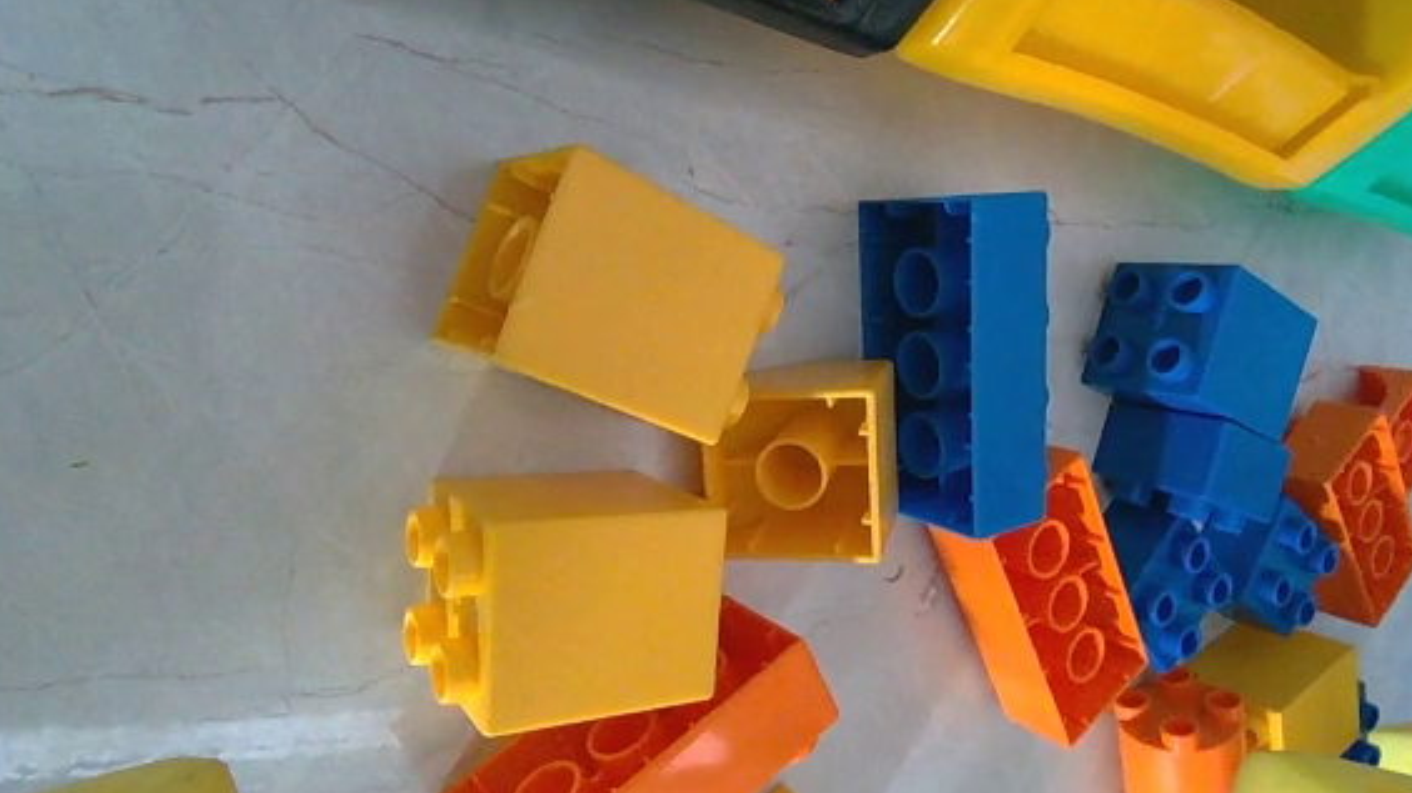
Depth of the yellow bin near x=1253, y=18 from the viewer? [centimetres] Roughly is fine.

Its depth is about 18 cm.

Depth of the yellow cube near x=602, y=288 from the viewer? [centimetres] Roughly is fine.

Its depth is about 14 cm.

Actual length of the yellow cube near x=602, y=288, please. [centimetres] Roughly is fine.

5 cm.

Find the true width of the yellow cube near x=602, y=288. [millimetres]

Something like 31 mm.

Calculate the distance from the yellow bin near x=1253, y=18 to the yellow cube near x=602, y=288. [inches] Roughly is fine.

5 in or so.

